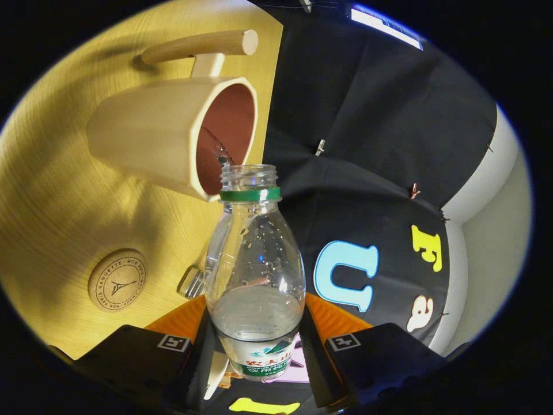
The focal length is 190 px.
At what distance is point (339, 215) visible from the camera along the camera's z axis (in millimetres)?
813

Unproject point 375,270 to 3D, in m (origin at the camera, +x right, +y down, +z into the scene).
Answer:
(0.418, 0.290, 0.669)

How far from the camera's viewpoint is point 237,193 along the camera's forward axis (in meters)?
0.09

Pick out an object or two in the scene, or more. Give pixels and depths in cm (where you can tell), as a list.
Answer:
- clear bottle [256,271]
- tan coaster [117,280]: 15.5 cm
- cream cup [158,135]

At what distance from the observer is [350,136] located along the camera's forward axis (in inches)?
36.44

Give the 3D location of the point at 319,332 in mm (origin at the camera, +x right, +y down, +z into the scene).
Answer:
(25, 76, 78)

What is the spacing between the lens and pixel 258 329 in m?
0.09

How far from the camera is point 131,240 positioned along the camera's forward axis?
7.61 inches

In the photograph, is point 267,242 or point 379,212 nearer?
point 267,242

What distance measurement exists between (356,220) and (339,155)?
0.47m

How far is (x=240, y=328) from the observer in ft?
0.28

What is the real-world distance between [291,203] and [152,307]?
0.67m

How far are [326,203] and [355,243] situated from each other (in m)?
0.24

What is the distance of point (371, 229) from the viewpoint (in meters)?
0.80

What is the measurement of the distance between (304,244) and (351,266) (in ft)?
0.70

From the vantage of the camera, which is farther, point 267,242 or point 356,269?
point 356,269

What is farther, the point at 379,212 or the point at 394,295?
the point at 379,212

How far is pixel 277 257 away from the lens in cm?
9.2
